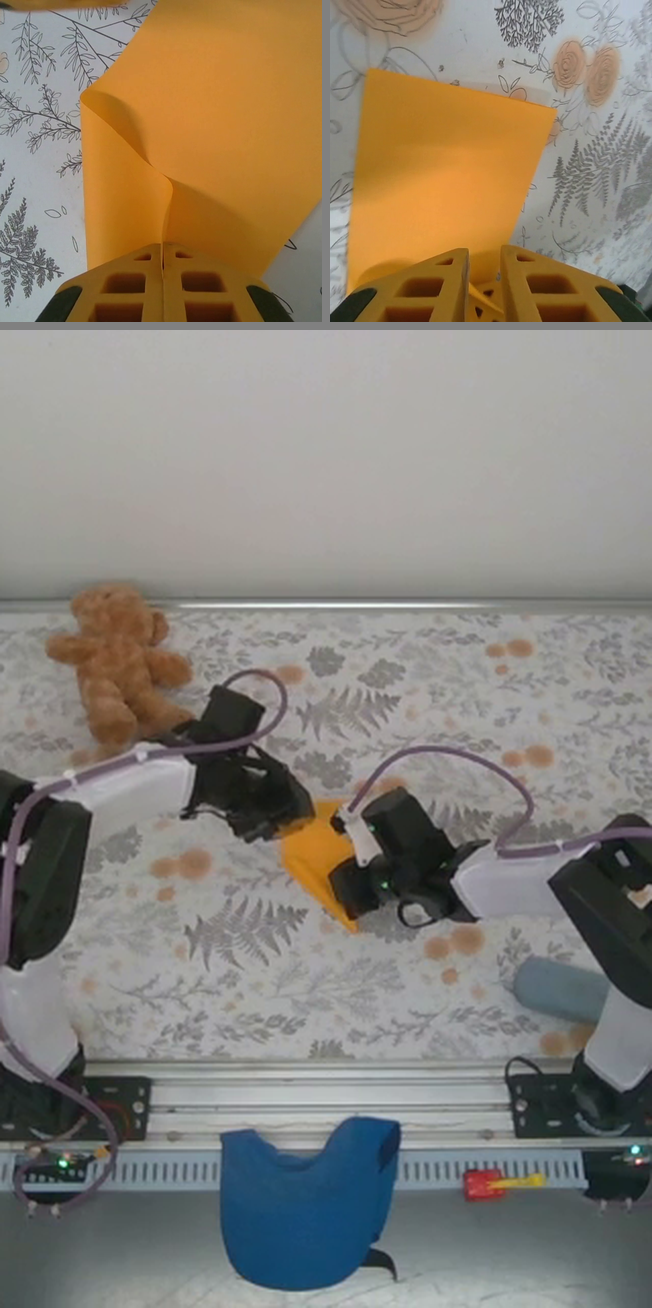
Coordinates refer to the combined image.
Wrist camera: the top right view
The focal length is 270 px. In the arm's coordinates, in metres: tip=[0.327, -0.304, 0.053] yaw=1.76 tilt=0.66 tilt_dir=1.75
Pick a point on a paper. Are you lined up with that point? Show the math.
Paper: pixel (442, 174)
Going straight down, the gripper lands at: (427, 204)
Gap right in the image ≈ 0.009 m
Gap up in the image ≈ 0.013 m
Image right, in the arm's axes = (cos(yaw), sin(yaw)) = (cos(1.76), sin(1.76)) = (-0.188, 0.982)
Image up, in the arm's axes = (-sin(yaw), cos(yaw)) = (-0.982, -0.188)
Move = gap right × image right + gap up × image up = 0.009 × (-0.188, 0.982) + 0.013 × (-0.982, -0.188) = (-0.014, 0.006) m
Target = tip + move = (0.327, -0.304) + (-0.014, 0.006) = (0.313, -0.298) m
Length of the move = √((-0.014)² + 0.006²) = 0.015 m
Lined up (within 0.02 m)? 0.015 < 0.02, so yes
